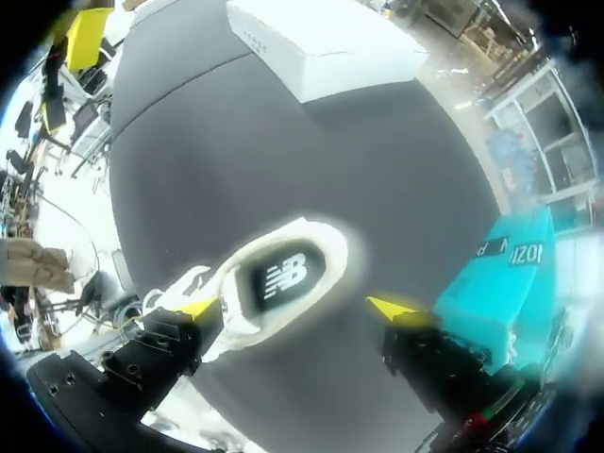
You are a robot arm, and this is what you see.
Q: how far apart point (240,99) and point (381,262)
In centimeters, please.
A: around 34.0cm
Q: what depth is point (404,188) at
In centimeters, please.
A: around 26.6cm
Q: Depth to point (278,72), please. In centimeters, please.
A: around 27.0cm
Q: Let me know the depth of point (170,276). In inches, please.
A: around 9.6in
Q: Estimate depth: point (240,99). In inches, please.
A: around 10.9in
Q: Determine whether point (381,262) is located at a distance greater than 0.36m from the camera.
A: no
